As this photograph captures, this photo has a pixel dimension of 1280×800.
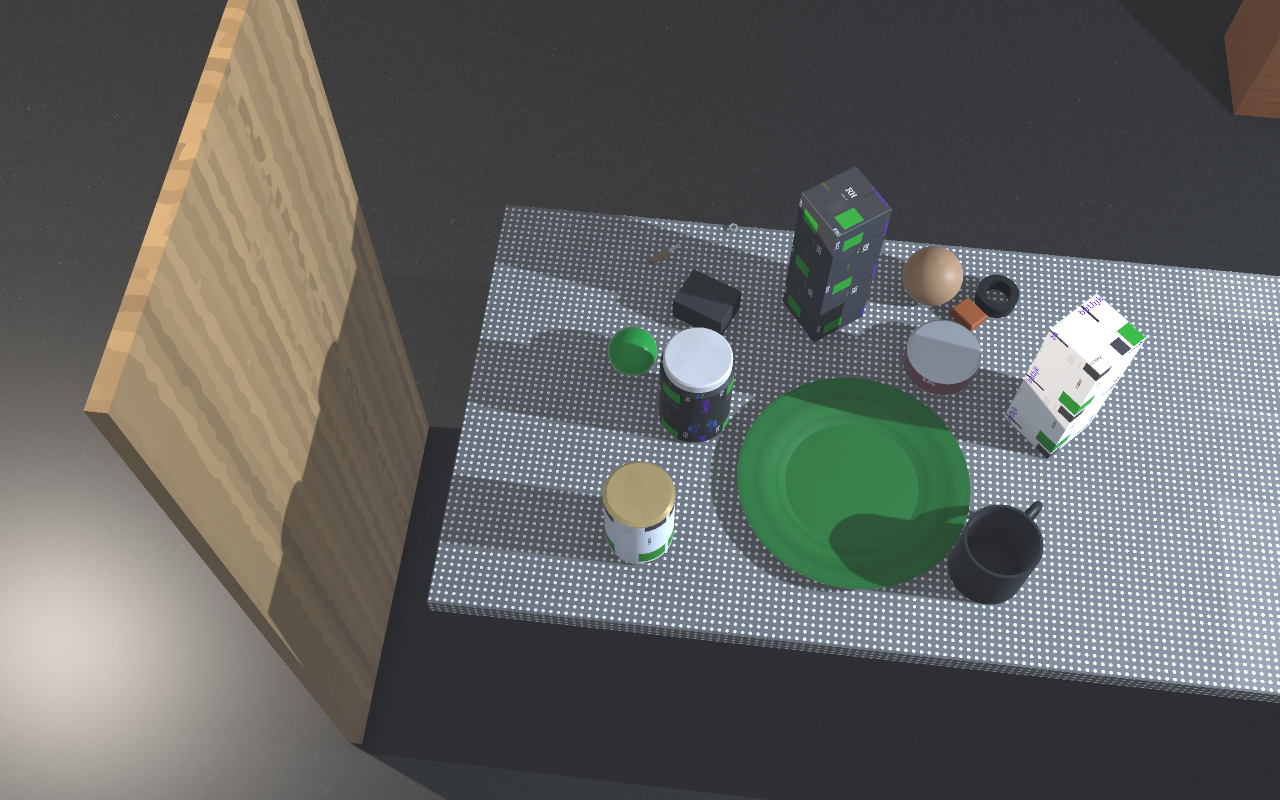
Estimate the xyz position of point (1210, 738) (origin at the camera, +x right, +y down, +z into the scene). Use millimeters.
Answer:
(866, 514, 2008)

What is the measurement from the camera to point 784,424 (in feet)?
4.885

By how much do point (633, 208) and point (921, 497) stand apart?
3.831ft

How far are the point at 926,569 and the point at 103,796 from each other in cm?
130.5

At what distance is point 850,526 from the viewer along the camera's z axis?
143.9cm

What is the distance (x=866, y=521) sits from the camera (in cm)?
144.1

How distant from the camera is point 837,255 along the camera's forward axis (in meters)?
1.398

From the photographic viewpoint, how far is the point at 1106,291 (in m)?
1.586

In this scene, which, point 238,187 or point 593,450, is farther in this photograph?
point 593,450

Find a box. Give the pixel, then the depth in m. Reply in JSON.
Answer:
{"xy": [835, 252], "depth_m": 1.390}

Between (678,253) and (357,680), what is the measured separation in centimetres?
81.6

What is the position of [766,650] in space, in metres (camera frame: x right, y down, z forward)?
(0.198, 0.393, 2.074)

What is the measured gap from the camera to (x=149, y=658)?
2.068m

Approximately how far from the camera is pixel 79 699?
203.7 centimetres

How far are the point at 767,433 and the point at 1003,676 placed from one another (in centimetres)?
81.1

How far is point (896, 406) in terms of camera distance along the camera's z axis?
4.915 feet

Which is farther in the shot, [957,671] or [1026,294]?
[957,671]

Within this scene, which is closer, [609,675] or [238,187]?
[238,187]
